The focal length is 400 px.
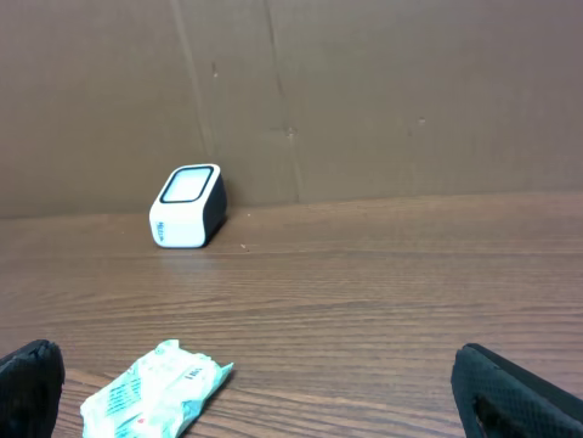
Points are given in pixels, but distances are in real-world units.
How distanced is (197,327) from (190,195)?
0.232 metres

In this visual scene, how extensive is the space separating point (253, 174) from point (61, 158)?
41.5cm

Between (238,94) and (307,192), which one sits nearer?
(238,94)

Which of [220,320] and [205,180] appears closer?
[220,320]

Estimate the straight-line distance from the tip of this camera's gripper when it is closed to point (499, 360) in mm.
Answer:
50

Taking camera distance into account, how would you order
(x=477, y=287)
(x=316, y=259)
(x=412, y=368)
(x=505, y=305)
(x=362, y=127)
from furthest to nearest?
(x=362, y=127) > (x=316, y=259) > (x=477, y=287) > (x=505, y=305) > (x=412, y=368)

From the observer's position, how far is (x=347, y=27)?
53.6 cm

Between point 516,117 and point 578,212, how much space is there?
14.2cm

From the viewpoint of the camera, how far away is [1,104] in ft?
2.448

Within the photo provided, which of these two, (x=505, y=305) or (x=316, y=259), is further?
(x=316, y=259)

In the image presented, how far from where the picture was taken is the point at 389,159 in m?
0.604

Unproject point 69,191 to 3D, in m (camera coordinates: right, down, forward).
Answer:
(-0.467, -0.057, 0.797)

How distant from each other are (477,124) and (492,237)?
169 mm

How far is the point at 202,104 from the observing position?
0.633m

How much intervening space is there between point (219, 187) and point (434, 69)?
345 millimetres

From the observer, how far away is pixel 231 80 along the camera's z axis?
605 millimetres

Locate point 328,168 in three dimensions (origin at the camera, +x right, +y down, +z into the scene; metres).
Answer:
(0.058, -0.080, 0.632)

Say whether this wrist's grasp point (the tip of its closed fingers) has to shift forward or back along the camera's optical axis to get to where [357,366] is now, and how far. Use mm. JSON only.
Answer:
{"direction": "forward", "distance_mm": 237}

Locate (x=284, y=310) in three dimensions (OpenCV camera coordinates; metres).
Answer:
(-0.008, 0.096, 0.412)

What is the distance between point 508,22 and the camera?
1.620ft

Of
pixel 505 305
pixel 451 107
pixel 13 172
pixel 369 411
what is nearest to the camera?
pixel 369 411

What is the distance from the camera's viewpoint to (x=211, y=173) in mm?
605

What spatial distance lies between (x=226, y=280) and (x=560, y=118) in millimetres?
476

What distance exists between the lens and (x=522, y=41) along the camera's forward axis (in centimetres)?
49.9

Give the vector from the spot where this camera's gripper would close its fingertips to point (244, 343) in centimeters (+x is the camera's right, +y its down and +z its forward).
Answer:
(-3.9, 8.5, 28.1)

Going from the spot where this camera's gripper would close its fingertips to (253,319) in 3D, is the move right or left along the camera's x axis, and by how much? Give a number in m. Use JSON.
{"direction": "left", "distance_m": 0.034}

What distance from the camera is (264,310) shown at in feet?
1.367
